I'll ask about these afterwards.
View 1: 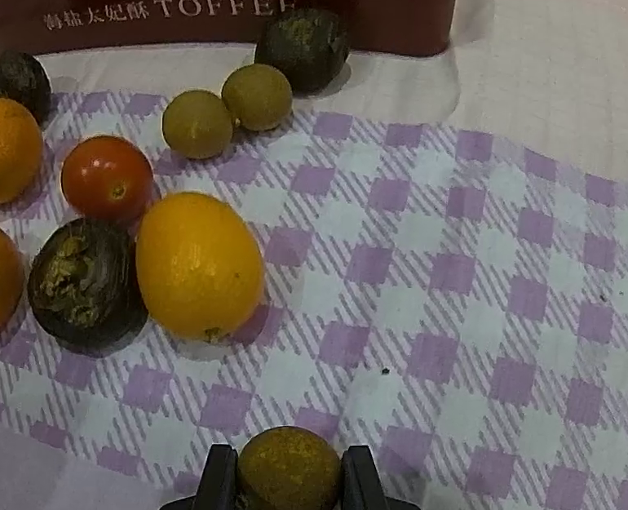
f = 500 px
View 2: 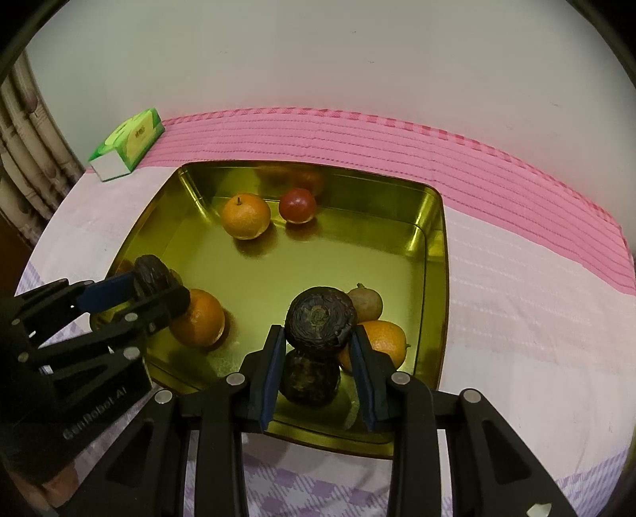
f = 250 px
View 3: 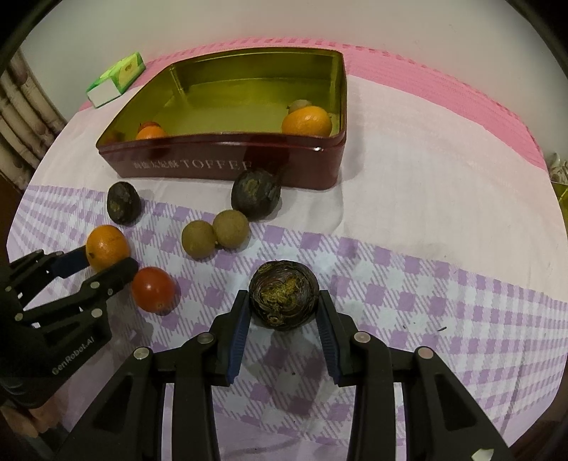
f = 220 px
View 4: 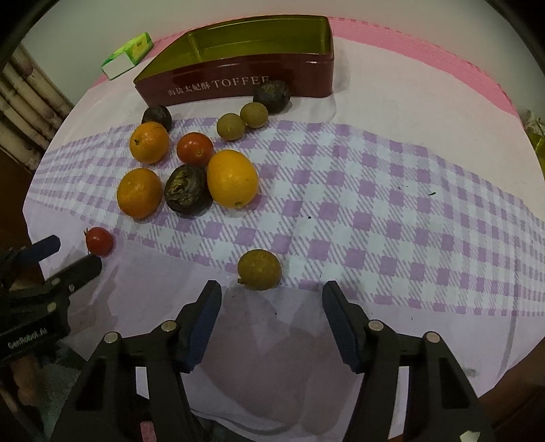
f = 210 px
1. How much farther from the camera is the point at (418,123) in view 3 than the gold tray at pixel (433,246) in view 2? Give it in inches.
1.1 inches
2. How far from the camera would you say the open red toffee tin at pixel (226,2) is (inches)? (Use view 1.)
Approx. 7.1 inches
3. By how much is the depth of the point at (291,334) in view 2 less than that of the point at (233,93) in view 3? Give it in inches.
4.3 inches
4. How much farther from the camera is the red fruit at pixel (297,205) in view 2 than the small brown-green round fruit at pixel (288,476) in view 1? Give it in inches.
3.5 inches
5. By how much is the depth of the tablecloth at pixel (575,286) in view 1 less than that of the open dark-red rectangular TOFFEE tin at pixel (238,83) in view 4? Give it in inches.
0.9 inches
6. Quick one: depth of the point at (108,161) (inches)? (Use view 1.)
Approx. 5.8 inches
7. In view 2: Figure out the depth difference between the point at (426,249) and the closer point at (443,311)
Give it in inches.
Approx. 2.5 inches
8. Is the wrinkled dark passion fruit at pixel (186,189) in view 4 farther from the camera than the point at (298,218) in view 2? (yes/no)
No
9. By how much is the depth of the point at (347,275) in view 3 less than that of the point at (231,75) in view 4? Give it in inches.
0.9 inches
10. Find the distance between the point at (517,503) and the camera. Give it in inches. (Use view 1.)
Approx. 4.6 inches
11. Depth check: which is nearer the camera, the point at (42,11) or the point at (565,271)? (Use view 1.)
The point at (565,271)
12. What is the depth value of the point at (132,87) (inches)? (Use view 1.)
Approx. 7.7 inches
